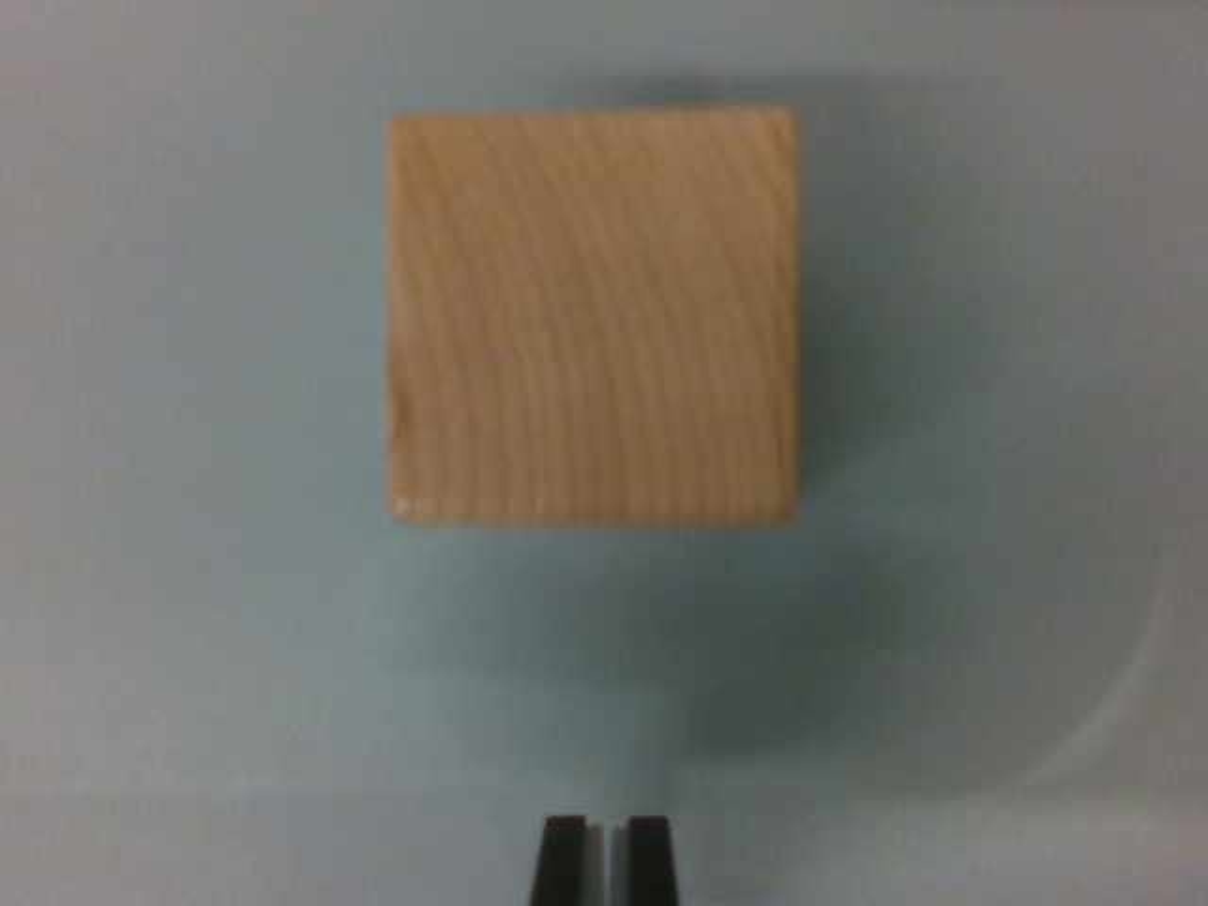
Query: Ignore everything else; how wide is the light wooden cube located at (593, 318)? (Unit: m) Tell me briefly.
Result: The width of the light wooden cube located at (593, 318) is 0.043 m.
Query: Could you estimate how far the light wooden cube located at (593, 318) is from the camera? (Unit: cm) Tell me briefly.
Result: The range from the camera to the light wooden cube located at (593, 318) is 12.1 cm.
